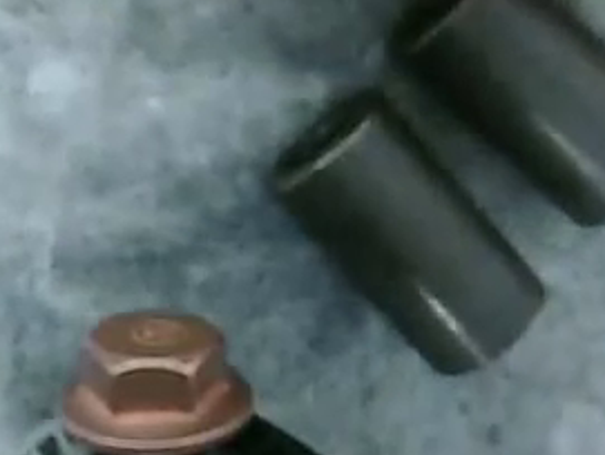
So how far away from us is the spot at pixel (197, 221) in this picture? About 4.9 in.
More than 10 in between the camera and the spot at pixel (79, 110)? no
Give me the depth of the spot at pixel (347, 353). Estimated at 5.1 in.
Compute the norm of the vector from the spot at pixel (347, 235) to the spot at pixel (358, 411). Estimated: 1.1 in.
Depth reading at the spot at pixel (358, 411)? The depth is 5.2 in.
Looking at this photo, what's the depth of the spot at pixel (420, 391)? Around 5.2 in.
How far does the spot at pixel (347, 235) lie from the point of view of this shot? Around 4.5 in.
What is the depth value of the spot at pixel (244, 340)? About 5.0 in from the camera.
